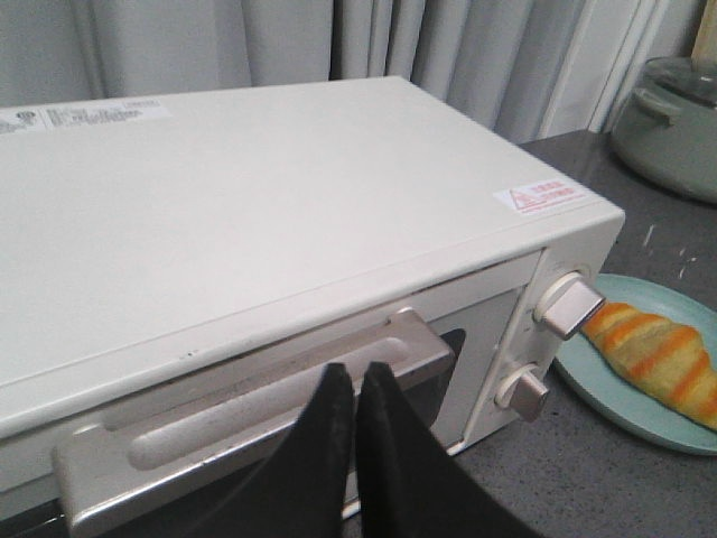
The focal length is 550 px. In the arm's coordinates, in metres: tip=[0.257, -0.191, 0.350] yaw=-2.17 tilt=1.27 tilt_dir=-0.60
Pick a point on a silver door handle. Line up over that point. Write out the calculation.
Silver door handle: at (259, 421)
Where the gripper would land: (350, 500)
Offset right in the image: about -0.028 m
Offset up in the image: about 0.033 m
Image right, in the arm's axes = (cos(yaw), sin(yaw)) = (cos(-2.17), sin(-2.17)) = (-0.564, -0.826)
Image up, in the arm's axes = (-sin(yaw), cos(yaw)) = (0.826, -0.564)
Move = offset right * image right + offset up * image up = -0.028 * (-0.564, -0.826) + 0.033 * (0.826, -0.564) = (0.043, 0.005) m
Goal = tip + move = (0.257, -0.191) + (0.043, 0.005) = (0.300, -0.186) m
Length of the move = sqrt(0.043^2 + 0.005^2) = 0.043 m
Lined up before moving (within 0.02 m)? 0.043 >= 0.02, so no
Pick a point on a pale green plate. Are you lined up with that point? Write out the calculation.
Pale green plate: at (605, 387)
Where the gripper would land: (350, 500)
Offset right in the image: about 0.210 m
Offset up in the image: about 0.214 m
Image right, in the arm's axes = (cos(yaw), sin(yaw)) = (cos(-2.17), sin(-2.17)) = (-0.564, -0.826)
Image up, in the arm's axes = (-sin(yaw), cos(yaw)) = (0.826, -0.564)
Move = offset right * image right + offset up * image up = 0.210 * (-0.564, -0.826) + 0.214 * (0.826, -0.564) = (0.058, -0.294) m
Goal = tip + move = (0.257, -0.191) + (0.058, -0.294) = (0.315, -0.485) m
Length of the move = sqrt(0.058^2 + (-0.294)^2) = 0.300 m
Lined up (within 0.02 m)? 0.300 >= 0.02, so no
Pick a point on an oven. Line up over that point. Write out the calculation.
Oven: at (224, 214)
Where the gripper would land: (350, 500)
Offset right in the image: about -0.056 m
Offset up in the image: about 0.124 m
Image right, in the arm's axes = (cos(yaw), sin(yaw)) = (cos(-2.17), sin(-2.17)) = (-0.564, -0.826)
Image up, in the arm's axes = (-sin(yaw), cos(yaw)) = (0.826, -0.564)
Move = offset right * image right + offset up * image up = -0.056 * (-0.564, -0.826) + 0.124 * (0.826, -0.564) = (0.134, -0.024) m
Goal = tip + move = (0.257, -0.191) + (0.134, -0.024) = (0.391, -0.215) m
Length of the move = sqrt(0.134^2 + (-0.024)^2) = 0.136 m
Lined up before moving (within 0.02 m)? 0.136 >= 0.02, so no
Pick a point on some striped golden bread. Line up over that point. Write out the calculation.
Striped golden bread: at (658, 353)
Where the gripper would land: (350, 500)
Offset right in the image: about 0.248 m
Offset up in the image: about 0.227 m
Image right, in the arm's axes = (cos(yaw), sin(yaw)) = (cos(-2.17), sin(-2.17)) = (-0.564, -0.826)
Image up, in the arm's axes = (-sin(yaw), cos(yaw)) = (0.826, -0.564)
Move = offset right * image right + offset up * image up = 0.248 * (-0.564, -0.826) + 0.227 * (0.826, -0.564) = (0.048, -0.333) m
Goal = tip + move = (0.257, -0.191) + (0.048, -0.333) = (0.305, -0.524) m
Length of the move = sqrt(0.048^2 + (-0.333)^2) = 0.336 m
Lined up before moving (within 0.02 m)? 0.336 >= 0.02, so no
